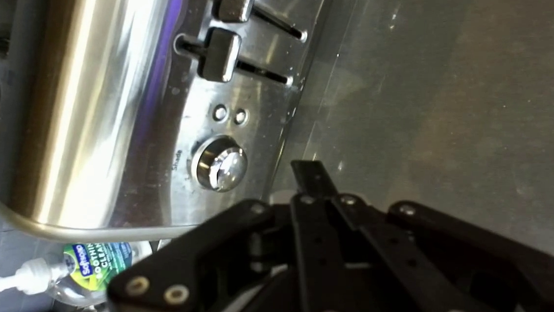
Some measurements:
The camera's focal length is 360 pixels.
If this scene were split into depth-ordered layers for compositing, would the layer for the soap bottle at (70, 274) sit above the layer for the knob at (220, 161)?
no
If this photo were turned upside down, which would then appear lower in it: the soap bottle at (70, 274) or the knob?
the knob
If the knob and the soap bottle at (70, 274) traded places in a tray, with the soap bottle at (70, 274) moving to where the knob is, which way in the image would the soap bottle at (70, 274) move, right or left?
right
With the camera looking straight north, which compass direction, east or west, leads from the soap bottle at (70, 274) toward the knob?
east
With +z pointing forward from the camera, does the soap bottle at (70, 274) have the lesser z coordinate compared with the knob?
no
